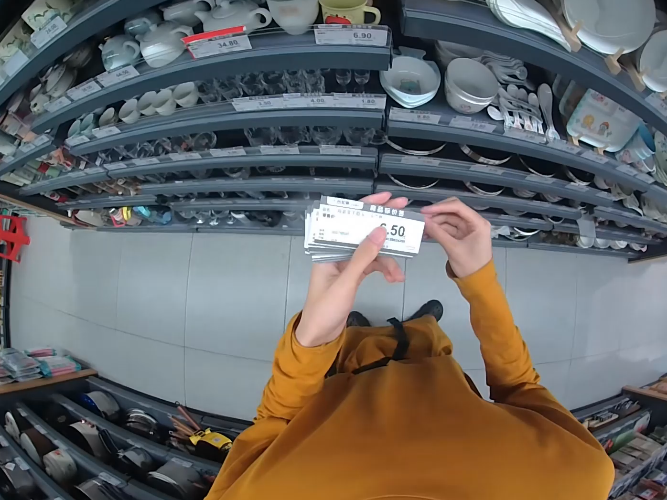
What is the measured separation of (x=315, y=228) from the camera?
0.25 metres

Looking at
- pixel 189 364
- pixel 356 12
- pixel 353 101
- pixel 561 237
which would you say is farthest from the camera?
pixel 189 364

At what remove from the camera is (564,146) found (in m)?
0.50

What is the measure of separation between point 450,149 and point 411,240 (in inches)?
23.06

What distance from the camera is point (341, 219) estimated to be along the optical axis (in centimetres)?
25.5

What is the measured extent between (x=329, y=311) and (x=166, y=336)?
5.438 ft

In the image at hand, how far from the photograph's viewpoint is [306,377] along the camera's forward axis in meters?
0.31

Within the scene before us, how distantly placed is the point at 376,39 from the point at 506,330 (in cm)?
43.5

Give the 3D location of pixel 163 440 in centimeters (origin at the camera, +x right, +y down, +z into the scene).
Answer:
(-98.6, 110.5, 122.1)

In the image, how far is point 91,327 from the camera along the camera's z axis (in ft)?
5.21

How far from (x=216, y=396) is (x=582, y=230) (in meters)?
2.16

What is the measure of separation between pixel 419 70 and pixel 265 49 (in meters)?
0.32

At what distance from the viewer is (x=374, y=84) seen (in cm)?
52.2

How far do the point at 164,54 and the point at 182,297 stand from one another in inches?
58.00

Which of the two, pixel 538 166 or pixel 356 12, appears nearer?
pixel 356 12

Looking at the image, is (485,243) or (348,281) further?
(485,243)

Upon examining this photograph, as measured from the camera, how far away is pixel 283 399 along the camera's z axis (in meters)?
0.34

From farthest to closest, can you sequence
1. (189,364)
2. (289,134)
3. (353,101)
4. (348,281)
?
(189,364) → (289,134) → (353,101) → (348,281)

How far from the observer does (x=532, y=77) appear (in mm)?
533

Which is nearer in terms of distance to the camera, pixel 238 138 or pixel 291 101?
pixel 291 101

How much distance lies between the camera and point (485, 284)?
1.070ft

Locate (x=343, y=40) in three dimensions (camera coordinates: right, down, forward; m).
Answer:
(0.016, -0.296, 0.336)

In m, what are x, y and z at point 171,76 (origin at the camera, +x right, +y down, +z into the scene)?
(-0.362, -0.400, 0.505)
